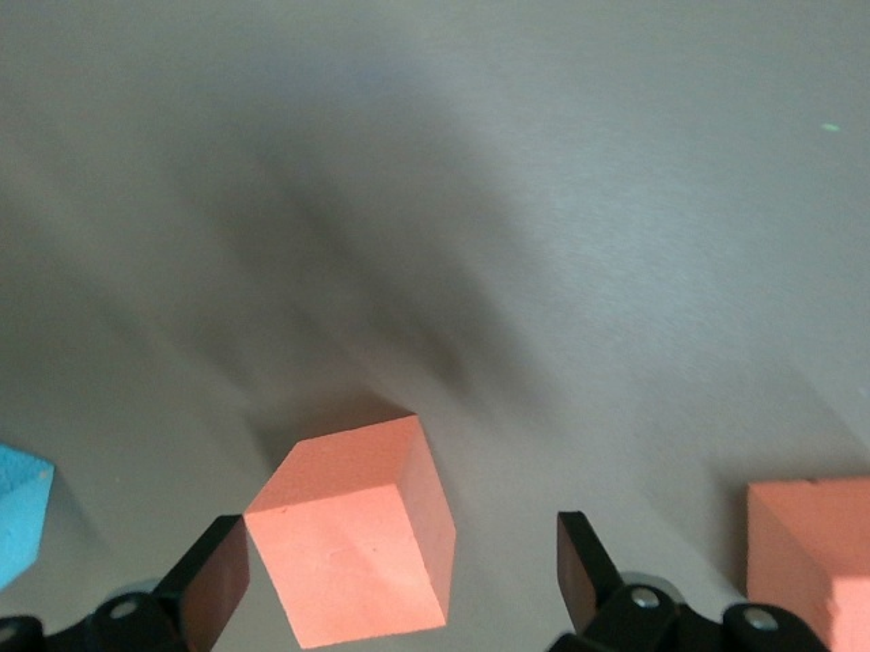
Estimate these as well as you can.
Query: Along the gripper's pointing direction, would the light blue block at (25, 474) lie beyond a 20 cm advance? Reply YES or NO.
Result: NO
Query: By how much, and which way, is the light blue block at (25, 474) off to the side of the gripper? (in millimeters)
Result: Roughly 187 mm to the left for the light blue block at (25, 474).
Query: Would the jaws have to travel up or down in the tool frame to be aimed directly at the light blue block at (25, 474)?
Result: In gripper coordinates, pointing straight at the light blue block at (25, 474) requires the gripper to move down.
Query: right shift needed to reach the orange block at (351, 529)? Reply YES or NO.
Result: NO
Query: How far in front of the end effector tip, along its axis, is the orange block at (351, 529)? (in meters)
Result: I'd say 0.017 m.
